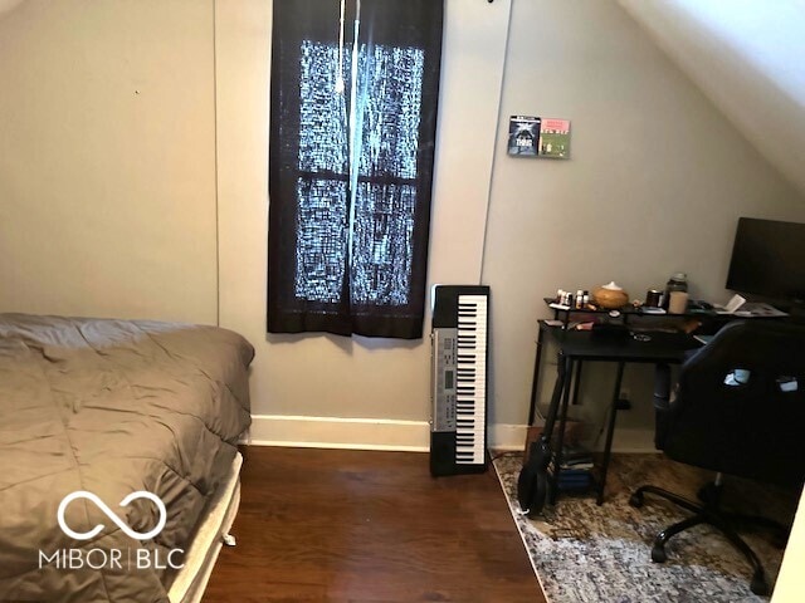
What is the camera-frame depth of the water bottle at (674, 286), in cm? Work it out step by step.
Edges: (661, 304), (687, 281)
Actual size across the view ≈ 17.1 cm
Apparent size = √((687 - 661)² + (304 - 281)²) = 35 px
Focal length ≈ 580 px
Distance from the camera = focal length · actual size / apparent size = 580 · 17.1 / 35 = 283.4 cm
